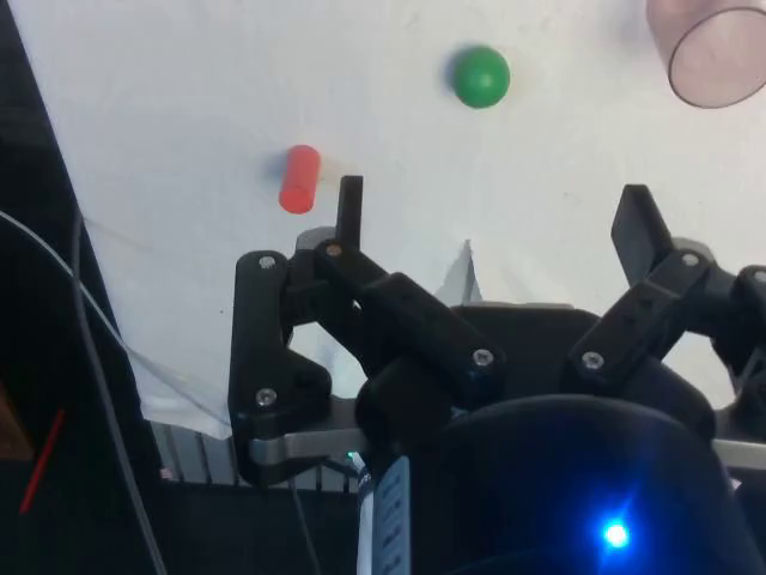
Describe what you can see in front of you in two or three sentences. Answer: My black two-fingered gripper is open above a white surface with a small red cylinder, a green ball and a translucent pinkish cup on it. A bright blue light shines on the gripper's body. To the left, beyond the edge of the white surface, it is dark and some cables are visible.
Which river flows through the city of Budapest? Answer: The Danube
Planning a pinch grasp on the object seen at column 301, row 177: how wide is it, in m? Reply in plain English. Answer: Looks like 0.031 meters.
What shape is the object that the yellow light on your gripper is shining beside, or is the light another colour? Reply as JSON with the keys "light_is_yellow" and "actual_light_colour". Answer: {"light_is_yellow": false, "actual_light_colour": "blue"}
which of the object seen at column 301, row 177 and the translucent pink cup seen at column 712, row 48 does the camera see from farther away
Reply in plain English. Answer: It's the object seen at column 301, row 177.
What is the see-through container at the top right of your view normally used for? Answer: Holding drinks
